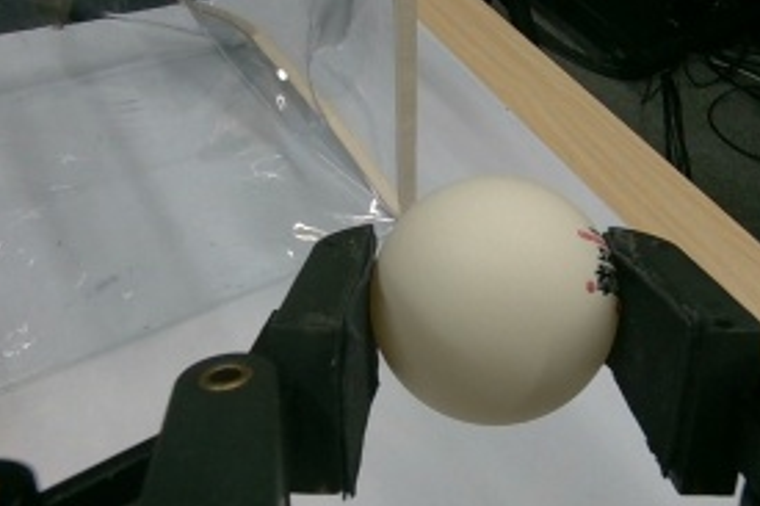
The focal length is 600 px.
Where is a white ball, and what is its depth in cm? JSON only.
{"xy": [493, 302], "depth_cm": 8.3}
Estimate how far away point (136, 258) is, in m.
0.31
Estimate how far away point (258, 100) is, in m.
0.40
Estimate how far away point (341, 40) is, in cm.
30.5
